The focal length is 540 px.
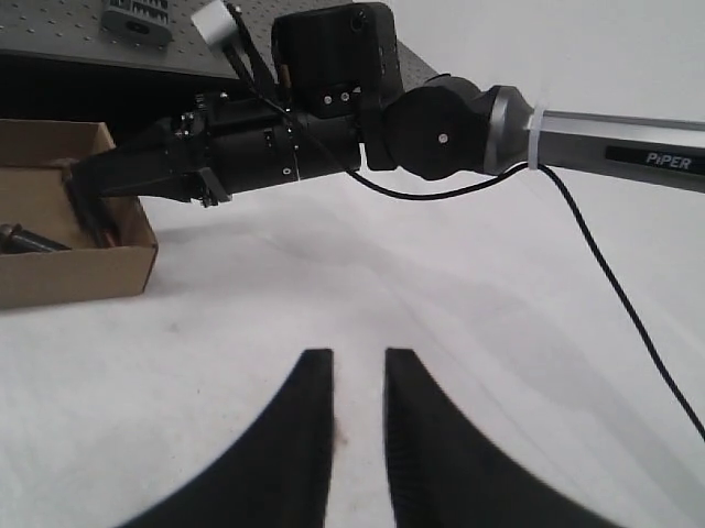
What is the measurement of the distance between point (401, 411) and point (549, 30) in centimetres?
88.8

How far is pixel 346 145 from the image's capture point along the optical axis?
14.32 inches

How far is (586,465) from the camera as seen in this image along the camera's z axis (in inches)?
18.60

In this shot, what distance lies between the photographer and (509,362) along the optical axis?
0.54 m

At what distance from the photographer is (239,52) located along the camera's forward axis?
36.0 cm

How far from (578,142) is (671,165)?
5.0 cm

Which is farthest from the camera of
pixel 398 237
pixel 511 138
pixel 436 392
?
pixel 398 237

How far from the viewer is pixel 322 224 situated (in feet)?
1.89

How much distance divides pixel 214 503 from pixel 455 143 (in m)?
0.31

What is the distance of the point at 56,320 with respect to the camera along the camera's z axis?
36.2 centimetres

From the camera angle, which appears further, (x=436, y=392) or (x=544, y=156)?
(x=544, y=156)

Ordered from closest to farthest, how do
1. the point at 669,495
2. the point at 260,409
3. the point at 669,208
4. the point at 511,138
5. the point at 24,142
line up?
1. the point at 511,138
2. the point at 260,409
3. the point at 24,142
4. the point at 669,495
5. the point at 669,208

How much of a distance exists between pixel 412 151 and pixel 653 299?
0.60m

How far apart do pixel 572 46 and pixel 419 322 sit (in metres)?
0.55

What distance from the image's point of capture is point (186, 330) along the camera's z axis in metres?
0.40

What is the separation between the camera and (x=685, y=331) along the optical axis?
2.475 feet

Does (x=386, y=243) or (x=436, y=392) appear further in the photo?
(x=386, y=243)

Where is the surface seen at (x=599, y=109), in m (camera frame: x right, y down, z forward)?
(0.365, -0.195, 0.812)

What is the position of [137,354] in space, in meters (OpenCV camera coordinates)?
(-0.145, 0.077, 0.368)

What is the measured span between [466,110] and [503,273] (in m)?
0.37

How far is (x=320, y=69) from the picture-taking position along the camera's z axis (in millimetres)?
338

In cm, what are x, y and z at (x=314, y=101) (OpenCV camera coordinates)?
(-2.5, -9.0, 35.1)

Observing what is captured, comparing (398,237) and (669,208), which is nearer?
(398,237)
